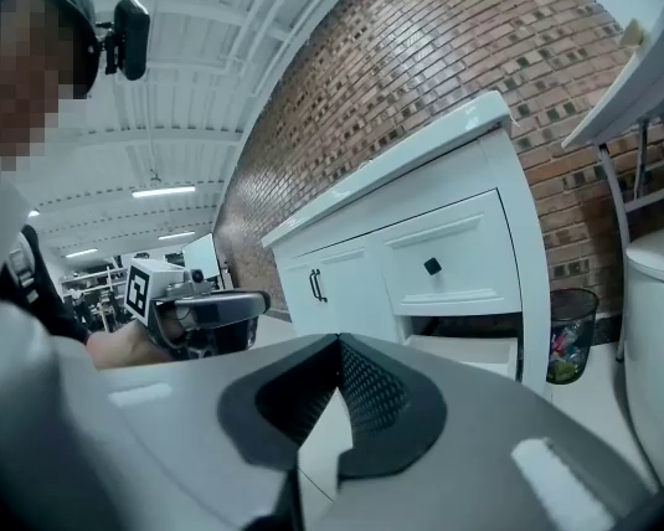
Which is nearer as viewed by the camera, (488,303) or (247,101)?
(488,303)

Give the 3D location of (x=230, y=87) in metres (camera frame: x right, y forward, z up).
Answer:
(-1.228, 1.461, 2.033)

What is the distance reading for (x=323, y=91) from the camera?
969 millimetres

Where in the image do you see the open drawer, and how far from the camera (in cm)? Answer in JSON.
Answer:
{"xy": [472, 350], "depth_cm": 35.6}

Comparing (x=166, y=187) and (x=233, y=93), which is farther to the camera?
(x=166, y=187)

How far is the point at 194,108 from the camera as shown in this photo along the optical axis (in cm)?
157.7

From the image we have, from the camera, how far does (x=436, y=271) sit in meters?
0.344

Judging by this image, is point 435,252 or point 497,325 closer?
point 435,252

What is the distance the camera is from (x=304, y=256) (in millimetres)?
725

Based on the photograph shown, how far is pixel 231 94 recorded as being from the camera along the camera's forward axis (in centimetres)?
157.1

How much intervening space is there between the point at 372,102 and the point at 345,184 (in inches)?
29.37

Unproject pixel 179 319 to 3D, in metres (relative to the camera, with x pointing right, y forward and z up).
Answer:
(-0.173, 0.180, -0.066)

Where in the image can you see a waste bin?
[572, 331]

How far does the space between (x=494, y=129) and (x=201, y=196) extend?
479.9cm

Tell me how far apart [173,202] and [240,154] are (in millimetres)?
2391

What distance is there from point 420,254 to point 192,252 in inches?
181.60

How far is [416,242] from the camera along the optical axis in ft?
1.212

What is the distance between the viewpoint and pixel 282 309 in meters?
2.365

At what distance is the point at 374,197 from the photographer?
1.386 feet
